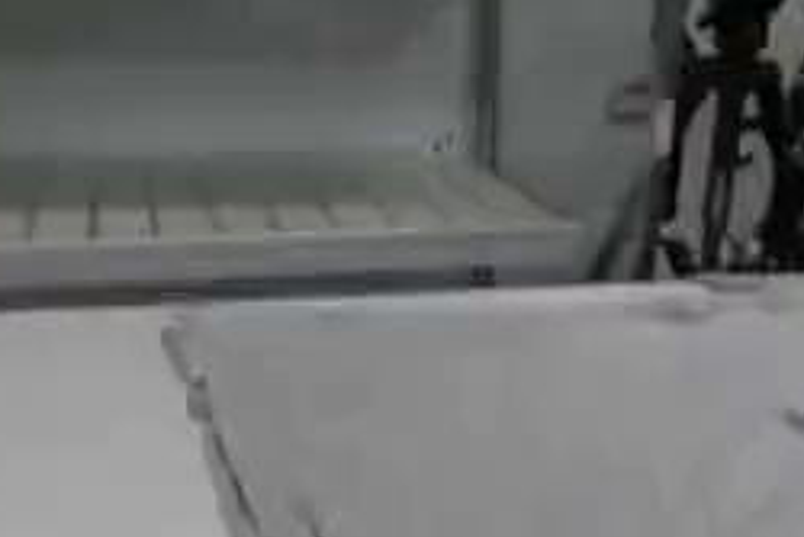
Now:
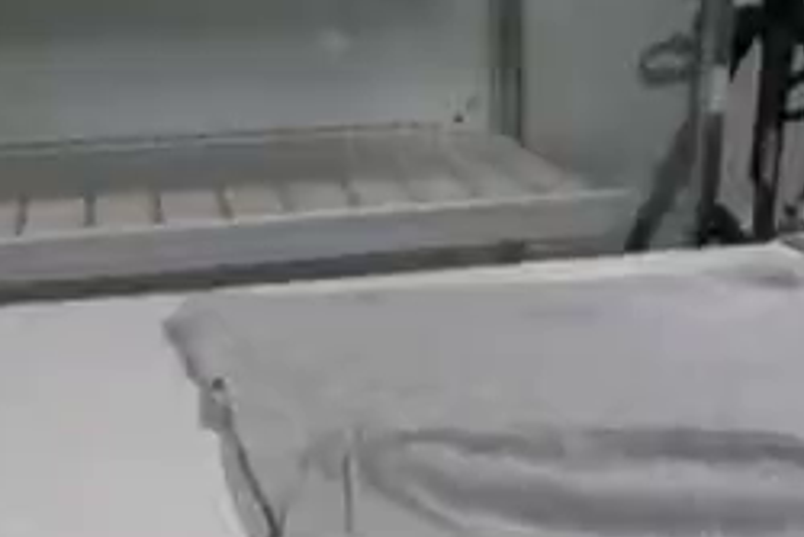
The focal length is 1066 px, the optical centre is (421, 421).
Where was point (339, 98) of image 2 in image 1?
[327, 123]
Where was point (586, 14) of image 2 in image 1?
[560, 56]
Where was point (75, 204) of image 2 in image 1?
[80, 215]
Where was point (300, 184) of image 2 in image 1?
[287, 205]
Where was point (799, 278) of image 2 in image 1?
[697, 314]
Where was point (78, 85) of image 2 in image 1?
[86, 102]
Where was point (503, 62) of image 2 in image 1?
[481, 97]
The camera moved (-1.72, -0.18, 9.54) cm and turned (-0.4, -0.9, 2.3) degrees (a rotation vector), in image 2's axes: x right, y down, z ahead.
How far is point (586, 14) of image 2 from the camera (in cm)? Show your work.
Match in image 1: (560, 56)
Lens distortion: small
Without the rotation = (560, 56) rotated by (0.4, 0.9, -2.3) degrees = (562, 41)
Parallax in y = 41 − 14 = 27 px
Pixels from centre = 41 − 421 = -380 px
Depth = (focal length × move down − pixels from centre × move ahead) ÷ parallax = (1066 × (-0.18) − (-380) × 9.54) ÷ 27 = (-191.88 − (-3625.2)) ÷ 27 = 3433.32 ÷ 27 = 127.2 cm
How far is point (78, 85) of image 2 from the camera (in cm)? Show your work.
Match in image 1: (86, 102)
Lens distortion: small
Without the rotation = (86, 102) rotated by (0.4, 0.9, -2.3) degrees = (91, 109)
Parallax in y = 109 − 85 = 24 px
Pixels from centre = 109 − 421 = -312 px
Depth = (focal length × move down − pixels from centre × move ahead) ÷ parallax = (1066 × (-0.18) − (-312) × 9.54) ÷ 24 = (-191.88 − (-2976.48)) ÷ 24 = 2784.6 ÷ 24 = 116.0 cm
